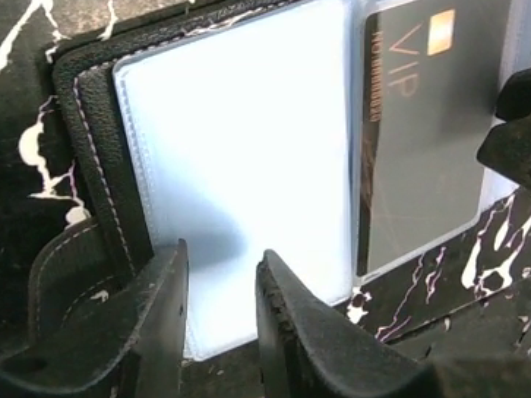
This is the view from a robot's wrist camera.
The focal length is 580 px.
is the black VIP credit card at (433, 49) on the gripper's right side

Yes

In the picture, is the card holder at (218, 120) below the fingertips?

No

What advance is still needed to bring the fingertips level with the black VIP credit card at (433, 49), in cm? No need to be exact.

5 cm

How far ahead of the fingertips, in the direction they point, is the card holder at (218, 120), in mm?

20 mm

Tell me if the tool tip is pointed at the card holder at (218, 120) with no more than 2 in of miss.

Yes

